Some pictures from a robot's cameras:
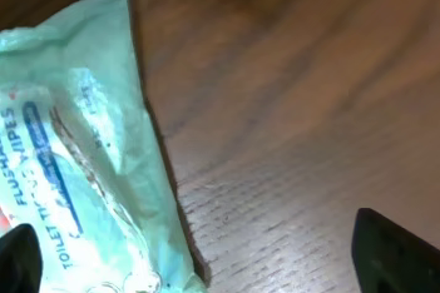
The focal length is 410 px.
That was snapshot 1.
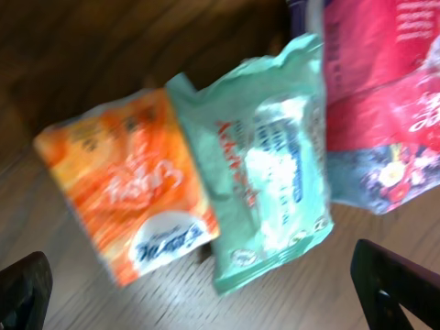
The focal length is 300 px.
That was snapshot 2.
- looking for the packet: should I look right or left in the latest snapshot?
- Left.
